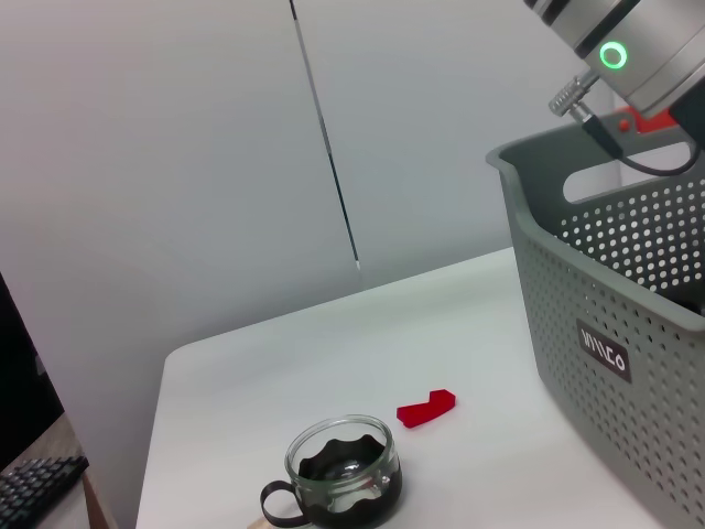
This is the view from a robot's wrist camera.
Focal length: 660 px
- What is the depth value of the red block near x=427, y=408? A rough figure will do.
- About 0.54 meters
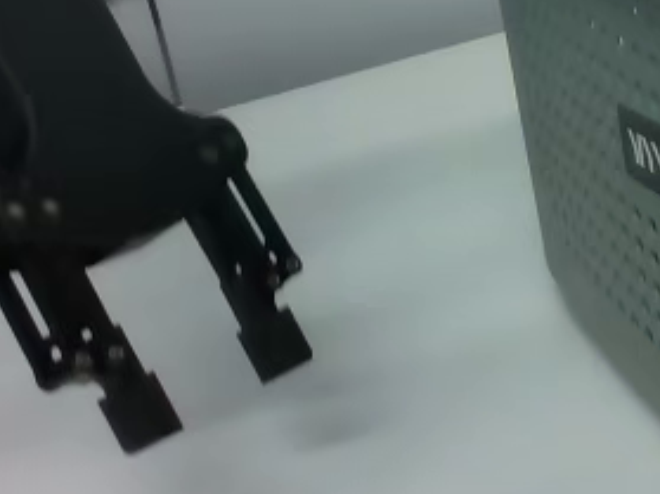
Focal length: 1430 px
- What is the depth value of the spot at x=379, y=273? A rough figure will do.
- About 0.59 meters
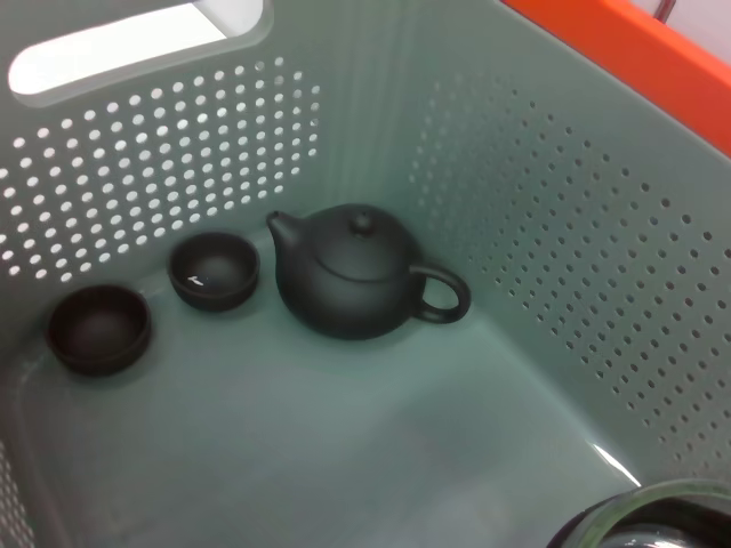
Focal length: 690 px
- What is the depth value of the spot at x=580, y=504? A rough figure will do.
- About 0.33 meters
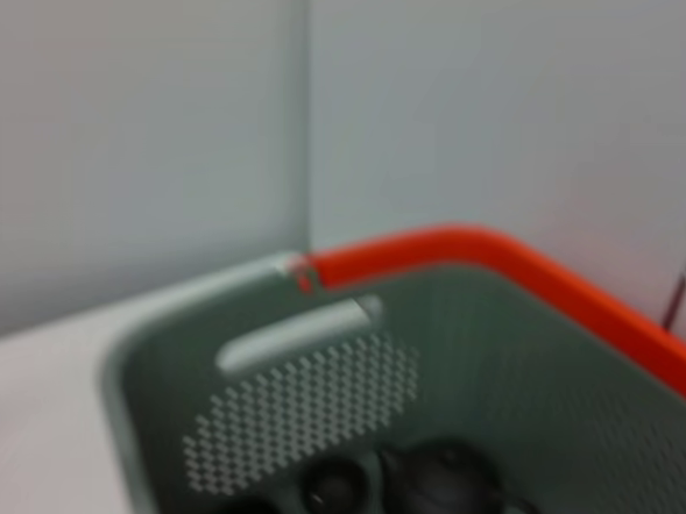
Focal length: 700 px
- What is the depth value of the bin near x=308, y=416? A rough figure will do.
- About 0.48 meters
